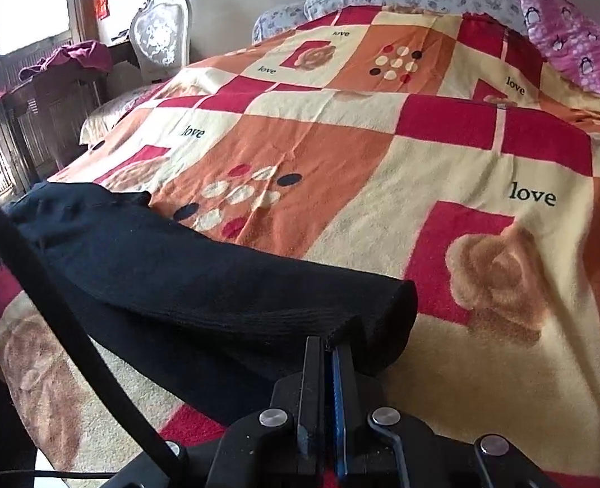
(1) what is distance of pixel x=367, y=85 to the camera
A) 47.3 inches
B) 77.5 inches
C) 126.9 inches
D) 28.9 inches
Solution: D)
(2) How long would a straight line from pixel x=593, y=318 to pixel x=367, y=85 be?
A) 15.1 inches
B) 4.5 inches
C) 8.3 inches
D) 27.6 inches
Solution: D)
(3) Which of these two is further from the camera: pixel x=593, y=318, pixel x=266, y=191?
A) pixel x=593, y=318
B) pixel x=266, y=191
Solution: B)
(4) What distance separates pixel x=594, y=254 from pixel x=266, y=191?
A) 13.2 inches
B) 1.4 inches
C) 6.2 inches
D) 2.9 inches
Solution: A)
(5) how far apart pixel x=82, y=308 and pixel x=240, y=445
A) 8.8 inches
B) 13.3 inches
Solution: A)
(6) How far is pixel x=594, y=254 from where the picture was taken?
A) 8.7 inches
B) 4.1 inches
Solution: A)
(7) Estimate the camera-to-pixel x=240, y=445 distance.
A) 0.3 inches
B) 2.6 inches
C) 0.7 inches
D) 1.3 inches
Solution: B)
